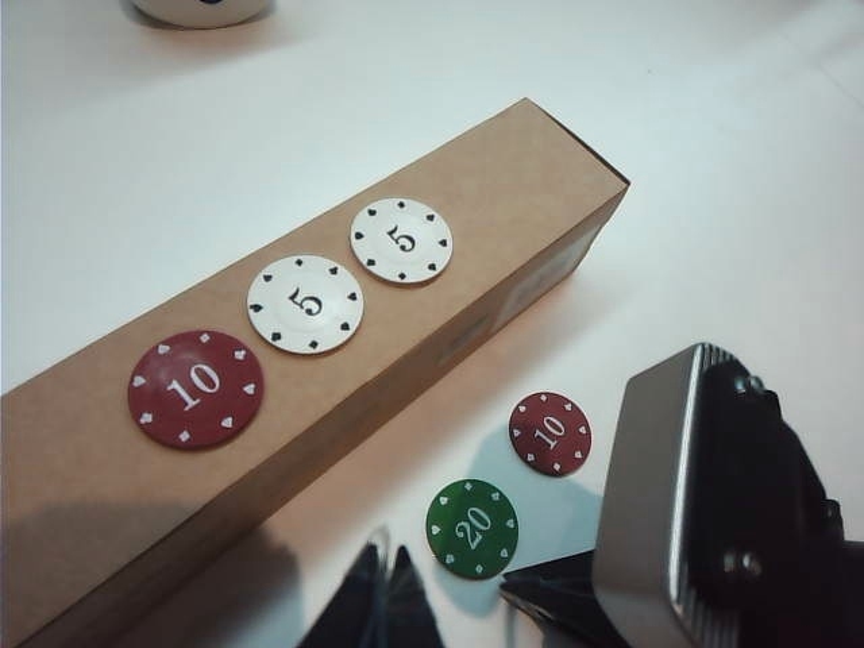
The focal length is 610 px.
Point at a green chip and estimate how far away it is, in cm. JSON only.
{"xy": [473, 525], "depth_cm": 25.3}
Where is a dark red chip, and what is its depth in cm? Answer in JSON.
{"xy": [196, 388], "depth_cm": 18.8}
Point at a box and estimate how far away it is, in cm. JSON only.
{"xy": [115, 516], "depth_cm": 17.0}
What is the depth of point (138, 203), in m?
0.293
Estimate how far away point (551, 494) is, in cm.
26.7
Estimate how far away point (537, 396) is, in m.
0.286
